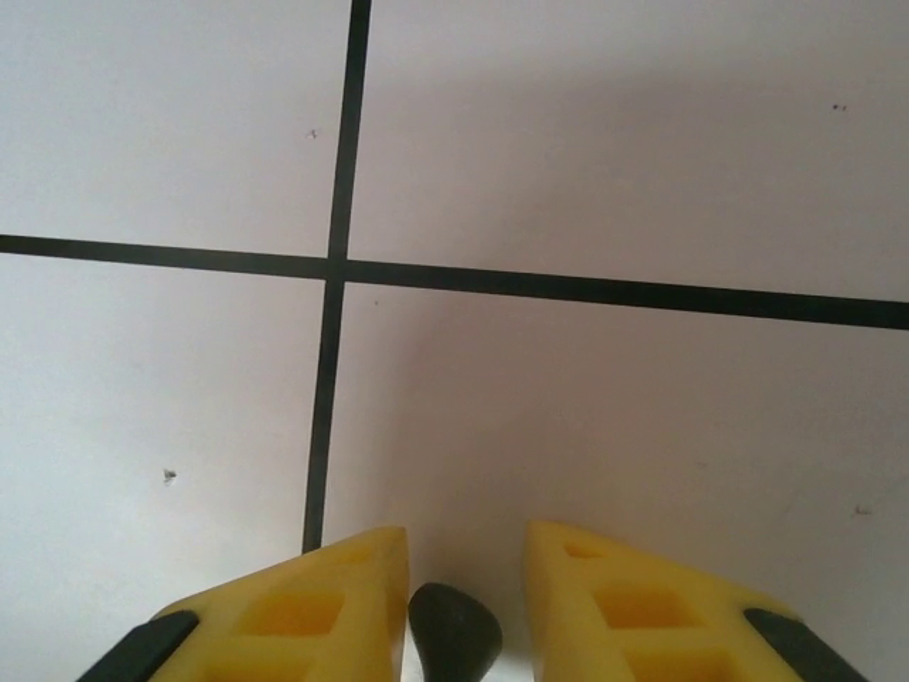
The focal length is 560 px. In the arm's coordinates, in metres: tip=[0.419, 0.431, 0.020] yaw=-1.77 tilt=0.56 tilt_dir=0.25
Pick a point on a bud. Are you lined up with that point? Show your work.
Bud: pixel (455, 632)
Where the gripper would land: (471, 548)
Gap right in the image ≈ -0.001 m
Gap up in the image ≈ -0.011 m
Image right, in the arm's axes = (cos(yaw), sin(yaw)) = (cos(-1.77), sin(-1.77)) = (-0.198, -0.980)
Image up, in the arm's axes = (-sin(yaw), cos(yaw)) = (0.980, -0.198)
Move = gap right × image right + gap up × image up = -0.001 × (-0.198, -0.980) + (-0.011) × (0.980, -0.198) = (-0.011, 0.003) m
Target = tip + move = (0.419, 0.431) + (-0.011, 0.003) = (0.408, 0.434) m
Distance to move = √((-0.011)² + 0.003²) = 0.011 m
Lined up (within 0.02 m)? 0.011 < 0.02, so yes
